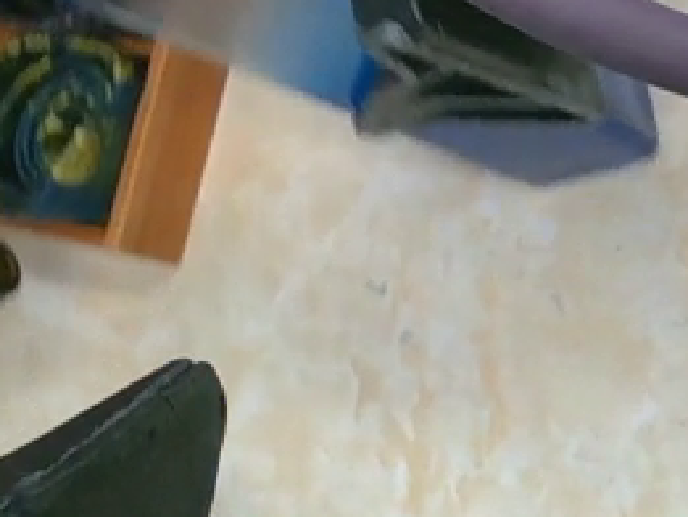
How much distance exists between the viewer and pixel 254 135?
542 millimetres

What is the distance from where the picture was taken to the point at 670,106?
1.493 feet

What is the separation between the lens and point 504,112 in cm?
32.4

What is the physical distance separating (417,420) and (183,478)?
352 mm

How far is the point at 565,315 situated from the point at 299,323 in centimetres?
12.2

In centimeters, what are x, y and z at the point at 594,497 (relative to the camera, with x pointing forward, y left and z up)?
(44.6, -10.0, -9.5)

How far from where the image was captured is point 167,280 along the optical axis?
55.1cm

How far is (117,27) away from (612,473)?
0.290m

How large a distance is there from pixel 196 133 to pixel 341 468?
0.166 meters

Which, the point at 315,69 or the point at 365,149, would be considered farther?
the point at 365,149

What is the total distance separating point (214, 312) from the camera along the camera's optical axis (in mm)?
537

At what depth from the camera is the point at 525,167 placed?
0.465 meters

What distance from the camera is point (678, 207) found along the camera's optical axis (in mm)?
448

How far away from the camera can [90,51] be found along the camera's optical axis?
0.522 meters

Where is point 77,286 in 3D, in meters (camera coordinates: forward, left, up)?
(0.573, 0.123, -0.013)

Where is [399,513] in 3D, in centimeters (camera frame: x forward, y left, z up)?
(48.2, -2.5, -10.6)

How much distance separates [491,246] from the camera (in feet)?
1.579

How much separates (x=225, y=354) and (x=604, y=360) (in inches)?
6.90

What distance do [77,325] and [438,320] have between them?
7.24 inches
